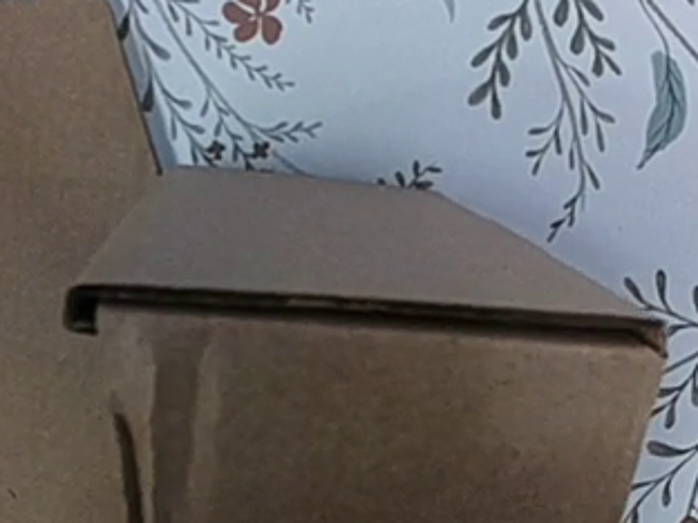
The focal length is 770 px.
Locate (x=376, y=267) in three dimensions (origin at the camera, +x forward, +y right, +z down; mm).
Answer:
(87, 3, 1)

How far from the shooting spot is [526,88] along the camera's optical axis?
6.60 inches

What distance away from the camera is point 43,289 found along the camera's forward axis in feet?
0.58

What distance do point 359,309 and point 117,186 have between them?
11.5 centimetres

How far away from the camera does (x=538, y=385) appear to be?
0.07m

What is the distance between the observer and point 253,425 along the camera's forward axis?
7.2 cm

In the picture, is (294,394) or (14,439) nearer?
(294,394)

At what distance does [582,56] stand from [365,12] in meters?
0.05

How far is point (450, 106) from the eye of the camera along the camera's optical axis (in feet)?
0.55

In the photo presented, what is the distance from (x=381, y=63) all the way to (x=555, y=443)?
11.3cm

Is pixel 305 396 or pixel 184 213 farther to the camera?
pixel 184 213

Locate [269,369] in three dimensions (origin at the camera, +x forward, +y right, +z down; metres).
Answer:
(0.071, -0.007, 0.010)

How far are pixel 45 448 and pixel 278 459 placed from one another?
137 mm

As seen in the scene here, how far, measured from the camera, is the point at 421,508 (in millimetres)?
74

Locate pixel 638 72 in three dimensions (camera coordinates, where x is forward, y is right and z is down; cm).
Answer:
(16.6, 6.7, -4.5)

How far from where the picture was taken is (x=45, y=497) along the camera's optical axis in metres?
0.19

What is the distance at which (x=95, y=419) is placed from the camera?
18.3 centimetres

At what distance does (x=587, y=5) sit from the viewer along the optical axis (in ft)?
0.54

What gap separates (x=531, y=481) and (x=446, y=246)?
0.04 m

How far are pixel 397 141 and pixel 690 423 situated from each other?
0.10 m

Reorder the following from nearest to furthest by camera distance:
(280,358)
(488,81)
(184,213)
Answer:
(280,358)
(184,213)
(488,81)

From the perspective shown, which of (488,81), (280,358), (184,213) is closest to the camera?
(280,358)
